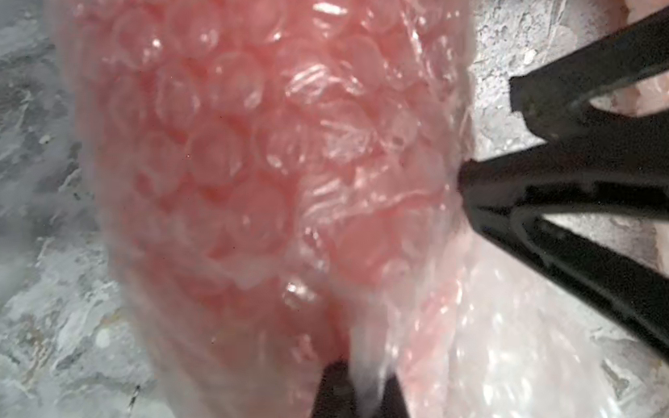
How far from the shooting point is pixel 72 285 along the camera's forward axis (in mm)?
179

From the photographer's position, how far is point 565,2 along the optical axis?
19.1 cm

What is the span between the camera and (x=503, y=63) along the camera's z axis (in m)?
0.19

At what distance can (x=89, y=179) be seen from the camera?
158mm

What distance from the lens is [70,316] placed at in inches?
7.09

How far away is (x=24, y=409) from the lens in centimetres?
18.2

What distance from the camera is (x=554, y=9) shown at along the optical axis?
191 mm

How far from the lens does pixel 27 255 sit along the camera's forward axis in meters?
0.18
